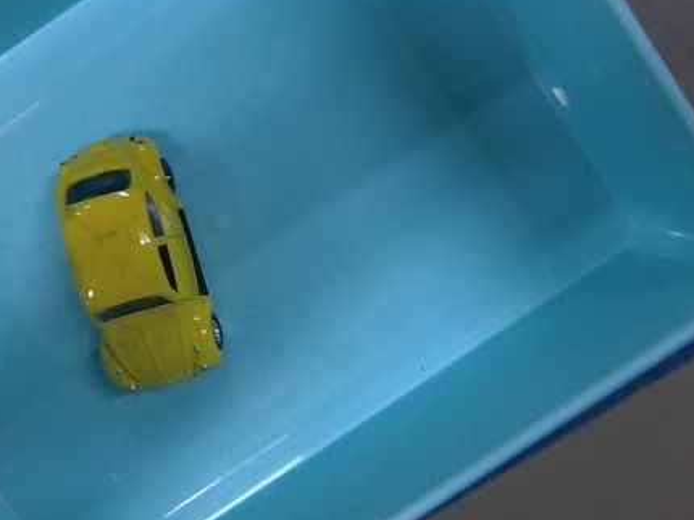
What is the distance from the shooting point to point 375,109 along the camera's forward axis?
32.6cm

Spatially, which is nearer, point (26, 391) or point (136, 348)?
point (136, 348)

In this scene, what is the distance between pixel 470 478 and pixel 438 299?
0.11 meters

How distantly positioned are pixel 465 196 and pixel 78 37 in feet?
0.59

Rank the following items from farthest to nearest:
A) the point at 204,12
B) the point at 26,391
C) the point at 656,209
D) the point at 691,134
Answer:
the point at 26,391, the point at 204,12, the point at 656,209, the point at 691,134

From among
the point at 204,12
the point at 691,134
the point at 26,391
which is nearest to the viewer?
the point at 691,134

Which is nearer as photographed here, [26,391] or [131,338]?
[131,338]

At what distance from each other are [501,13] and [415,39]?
0.04 m

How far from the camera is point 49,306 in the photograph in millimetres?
342

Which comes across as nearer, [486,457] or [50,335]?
[486,457]

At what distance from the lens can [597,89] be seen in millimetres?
278

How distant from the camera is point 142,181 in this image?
30.3cm

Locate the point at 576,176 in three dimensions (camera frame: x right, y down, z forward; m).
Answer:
(0.102, -0.037, 0.326)

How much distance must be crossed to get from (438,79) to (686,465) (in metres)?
0.21

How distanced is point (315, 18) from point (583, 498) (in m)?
0.25

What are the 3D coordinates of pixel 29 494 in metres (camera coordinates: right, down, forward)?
(-0.143, 0.106, 0.352)

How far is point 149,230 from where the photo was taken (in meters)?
0.30

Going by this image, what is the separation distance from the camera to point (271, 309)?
33.8 centimetres

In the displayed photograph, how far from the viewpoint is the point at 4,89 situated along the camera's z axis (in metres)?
0.33

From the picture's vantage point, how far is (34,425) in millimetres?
348

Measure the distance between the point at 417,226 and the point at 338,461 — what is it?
0.11m

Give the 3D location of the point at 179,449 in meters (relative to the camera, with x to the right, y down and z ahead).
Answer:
(-0.075, 0.086, 0.347)

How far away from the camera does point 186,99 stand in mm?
329
